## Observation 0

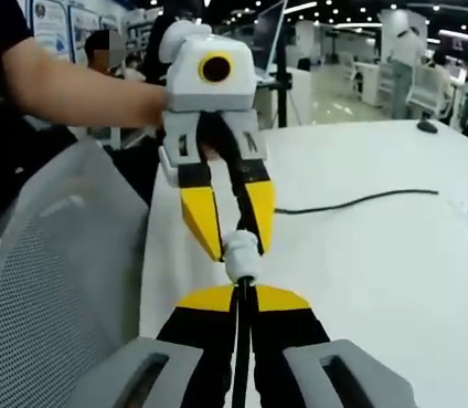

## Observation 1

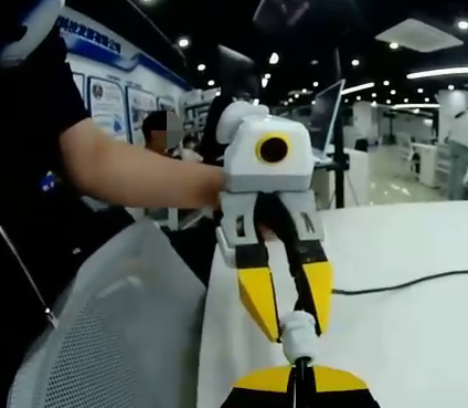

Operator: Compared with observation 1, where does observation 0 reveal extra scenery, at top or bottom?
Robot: bottom
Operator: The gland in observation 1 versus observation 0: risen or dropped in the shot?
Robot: dropped
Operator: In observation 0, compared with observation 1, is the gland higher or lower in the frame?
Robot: higher
